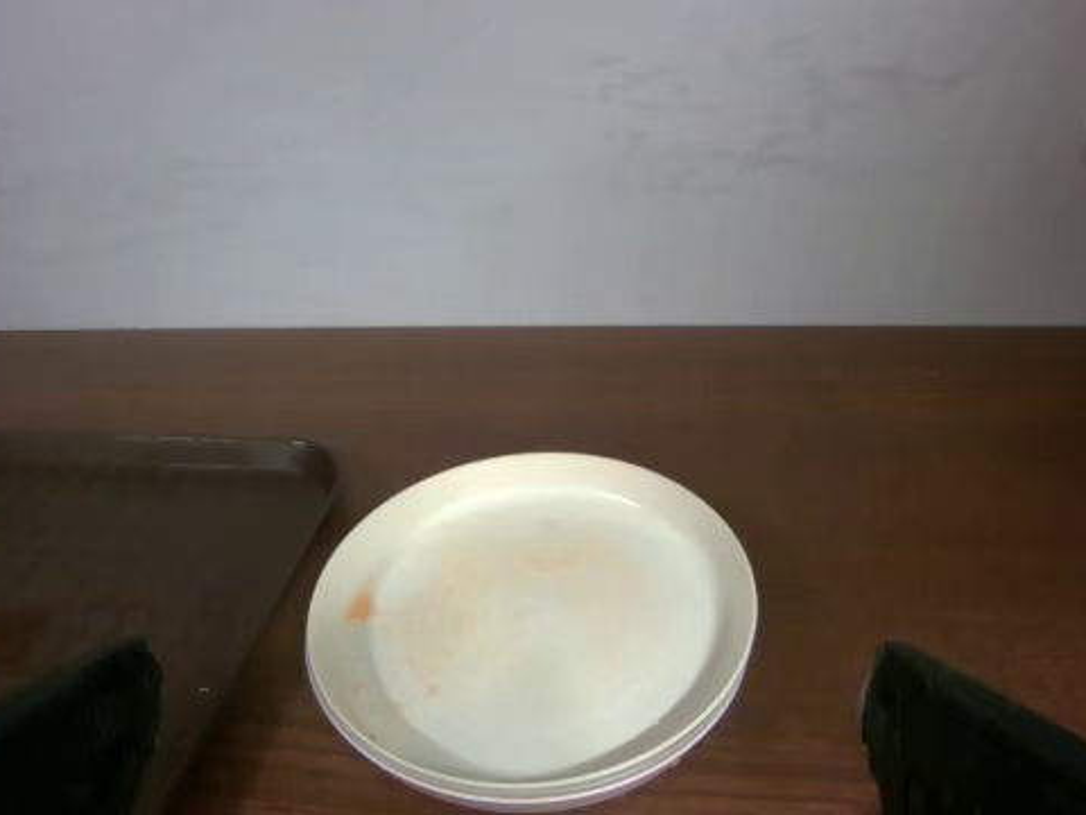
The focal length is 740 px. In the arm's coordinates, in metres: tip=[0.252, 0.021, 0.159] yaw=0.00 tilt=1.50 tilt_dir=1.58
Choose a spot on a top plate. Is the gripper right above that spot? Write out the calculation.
Top plate: at (537, 612)
Going straight down, the gripper lands: below the image
Gap right in the image ≈ 0.002 m
Gap up in the image ≈ 0.176 m
Image right, in the arm's axes = (cos(yaw), sin(yaw)) = (cos(0.00), sin(0.00)) = (1.000, 0.000)
Image up, in the arm's axes = (-sin(yaw), cos(yaw)) = (0.000, 1.000)
Move = gap right * image right + gap up * image up = 0.002 * (1.000, 0.000) + 0.176 * (0.000, 1.000) = (0.002, 0.176) m
Target = tip + move = (0.252, 0.021) + (0.002, 0.176) = (0.254, 0.197) m
Length of the move = sqrt(0.002^2 + 0.176^2) = 0.176 m
Lined up (within 0.02 m)? 0.176 >= 0.02, so no
